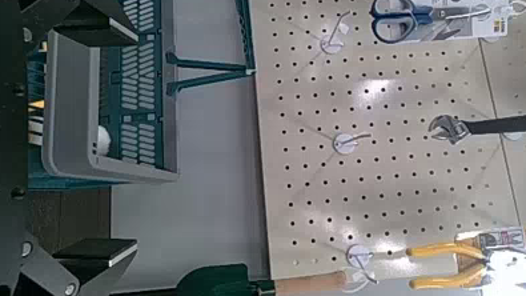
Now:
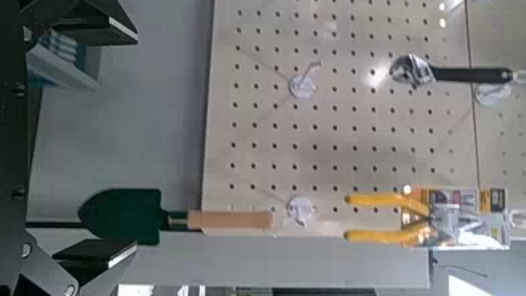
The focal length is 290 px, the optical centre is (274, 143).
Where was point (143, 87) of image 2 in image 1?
[199, 158]
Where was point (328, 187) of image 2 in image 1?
[380, 233]
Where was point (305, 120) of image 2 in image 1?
[352, 174]
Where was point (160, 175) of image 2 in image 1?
[226, 237]
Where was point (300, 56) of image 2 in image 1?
[339, 115]
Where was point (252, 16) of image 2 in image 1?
[291, 84]
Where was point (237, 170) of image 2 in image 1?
[297, 227]
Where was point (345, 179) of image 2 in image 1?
[395, 224]
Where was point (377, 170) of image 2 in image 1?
[422, 211]
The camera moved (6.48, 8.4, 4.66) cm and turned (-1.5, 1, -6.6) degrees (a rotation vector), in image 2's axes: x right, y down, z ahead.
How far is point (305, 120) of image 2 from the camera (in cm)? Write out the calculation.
Match in image 1: (352, 174)
Lens distortion: small
With the camera's turn undone = (352, 174) rotated by (1.5, -1, 6.6) degrees = (343, 175)
Shift in y = 175 - 120 = 55 px
Pixels from centre = 175 - 143 = 32 px
Depth = (focal length * move down - pixels from centre * move ahead) / shift = (290 * 8.4 - 32 * 4.66) / 55 = (2436 - 149.12) / 55 = 2286.88 / 55 = 41.6 cm
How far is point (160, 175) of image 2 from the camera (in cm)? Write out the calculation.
Match in image 1: (226, 237)
Lens distortion: small
With the camera's turn undone = (226, 237) rotated by (1.5, -1, 6.6) degrees = (211, 223)
Shift in x = 211 - 160 = 51 px
Pixels from centre = 211 - 274 = -63 px
Depth = (focal length * move right - pixels from centre * move ahead) / shift = (290 * 6.48 - (-63) * 4.66) / 51 = (1879.2 - (-293.58)) / 51 = 2172.78 / 51 = 42.6 cm
